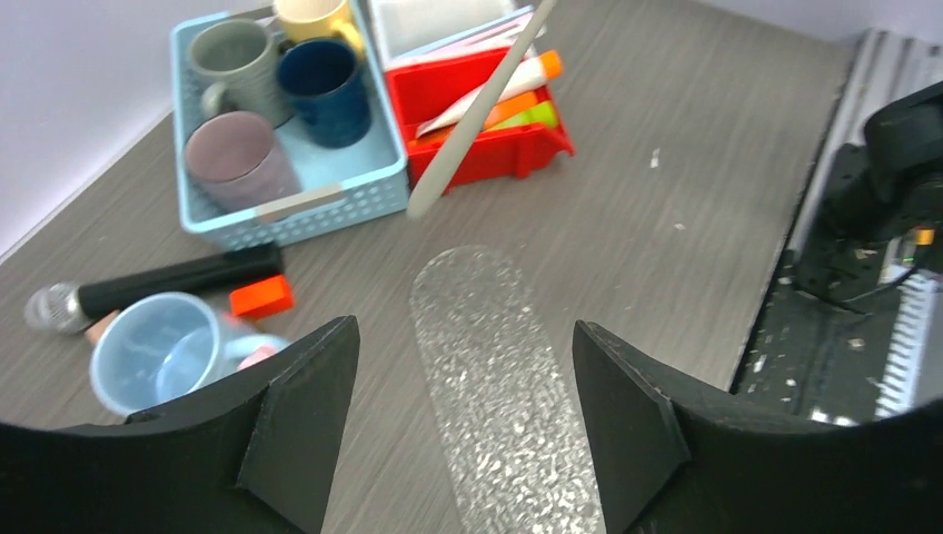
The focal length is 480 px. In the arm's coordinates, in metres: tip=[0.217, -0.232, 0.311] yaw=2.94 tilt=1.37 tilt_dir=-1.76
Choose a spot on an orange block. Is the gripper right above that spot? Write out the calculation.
Orange block: at (264, 299)
Going straight down, the gripper lands at: (486, 455)
Error right in the picture ≈ -0.207 m
Error up in the picture ≈ 0.136 m
Picture right, in the arm's axes = (cos(yaw), sin(yaw)) = (cos(2.94), sin(2.94)) = (-0.980, 0.200)
Picture up, in the arm's axes = (-sin(yaw), cos(yaw)) = (-0.200, -0.980)
Move = error right · picture right + error up · picture up = -0.207 · (-0.980, 0.200) + 0.136 · (-0.200, -0.980) = (0.176, -0.175) m
Target = tip + move = (0.217, -0.232) + (0.176, -0.175) = (0.393, -0.407) m
Distance to move = √(0.176² + (-0.175)²) = 0.248 m
Lined up (within 0.02 m)? 0.248 ≥ 0.02, so no
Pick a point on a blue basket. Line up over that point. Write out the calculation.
Blue basket: at (355, 183)
Going straight down, the gripper lands at: (486, 455)
Error right in the picture ≈ -0.113 m
Error up in the picture ≈ 0.222 m
Picture right, in the arm's axes = (cos(yaw), sin(yaw)) = (cos(2.94), sin(2.94)) = (-0.980, 0.200)
Picture up, in the arm's axes = (-sin(yaw), cos(yaw)) = (-0.200, -0.980)
Move = error right · picture right + error up · picture up = -0.113 · (-0.980, 0.200) + 0.222 · (-0.200, -0.980) = (0.066, -0.240) m
Target = tip + move = (0.217, -0.232) + (0.066, -0.240) = (0.283, -0.472) m
Distance to move = √(0.066² + (-0.240)²) = 0.249 m
Lined up already (within 0.02 m)? 0.249 ≥ 0.02, so no
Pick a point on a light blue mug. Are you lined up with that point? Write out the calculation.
Light blue mug: at (175, 344)
Going straight down, the gripper lands at: (486, 455)
Error right in the picture ≈ -0.269 m
Error up in the picture ≈ 0.087 m
Picture right, in the arm's axes = (cos(yaw), sin(yaw)) = (cos(2.94), sin(2.94)) = (-0.980, 0.200)
Picture up, in the arm's axes = (-sin(yaw), cos(yaw)) = (-0.200, -0.980)
Move = error right · picture right + error up · picture up = -0.269 · (-0.980, 0.200) + 0.087 · (-0.200, -0.980) = (0.246, -0.139) m
Target = tip + move = (0.217, -0.232) + (0.246, -0.139) = (0.463, -0.371) m
Distance to move = √(0.246² + (-0.139)²) = 0.283 m
Lined up (within 0.02 m)? 0.283 ≥ 0.02, so no
